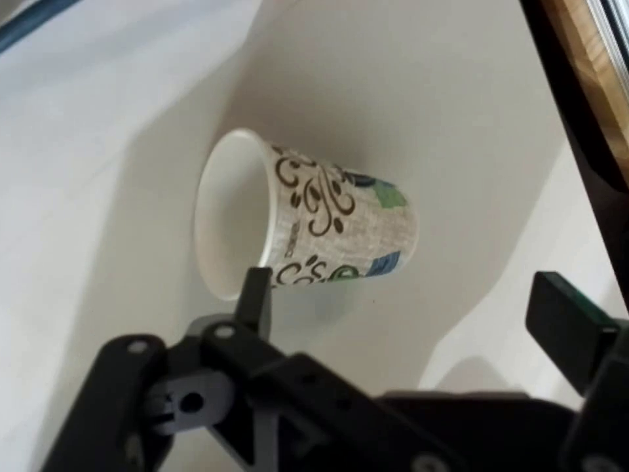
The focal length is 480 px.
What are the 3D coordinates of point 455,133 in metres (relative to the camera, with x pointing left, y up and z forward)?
(-0.104, 0.076, 0.359)

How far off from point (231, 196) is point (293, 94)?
7.4 cm

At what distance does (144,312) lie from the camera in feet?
0.974

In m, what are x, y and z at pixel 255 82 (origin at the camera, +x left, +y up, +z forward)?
(0.035, 0.091, 0.285)

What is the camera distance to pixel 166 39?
0.843 ft

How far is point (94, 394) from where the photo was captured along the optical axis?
0.302 feet

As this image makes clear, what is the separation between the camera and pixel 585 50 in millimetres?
540

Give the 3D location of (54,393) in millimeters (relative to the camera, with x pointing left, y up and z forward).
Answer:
(157, -95, 287)

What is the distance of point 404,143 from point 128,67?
0.614 ft

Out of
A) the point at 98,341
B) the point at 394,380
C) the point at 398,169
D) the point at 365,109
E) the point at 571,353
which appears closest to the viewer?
the point at 571,353

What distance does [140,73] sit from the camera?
256 millimetres

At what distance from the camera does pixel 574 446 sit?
2.91 inches

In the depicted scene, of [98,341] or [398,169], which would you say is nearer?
[98,341]

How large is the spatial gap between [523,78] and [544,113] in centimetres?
4.0

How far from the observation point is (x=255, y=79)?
0.284 meters

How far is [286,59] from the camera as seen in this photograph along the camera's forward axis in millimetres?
289

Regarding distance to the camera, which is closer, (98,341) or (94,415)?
(94,415)

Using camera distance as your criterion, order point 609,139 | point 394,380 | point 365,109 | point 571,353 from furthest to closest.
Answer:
point 609,139 > point 394,380 > point 365,109 > point 571,353

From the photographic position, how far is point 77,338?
0.931ft

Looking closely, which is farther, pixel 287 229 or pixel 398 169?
pixel 398 169

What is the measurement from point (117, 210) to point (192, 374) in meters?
0.187

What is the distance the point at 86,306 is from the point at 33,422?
0.080 metres
